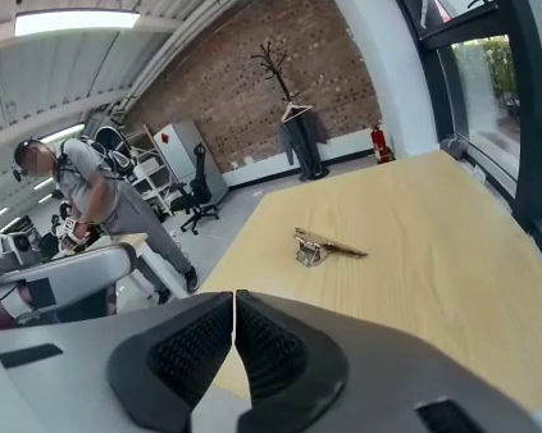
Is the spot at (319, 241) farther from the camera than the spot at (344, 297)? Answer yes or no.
yes
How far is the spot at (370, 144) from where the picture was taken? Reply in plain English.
Looks like 2390 millimetres.
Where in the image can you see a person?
(85, 194)
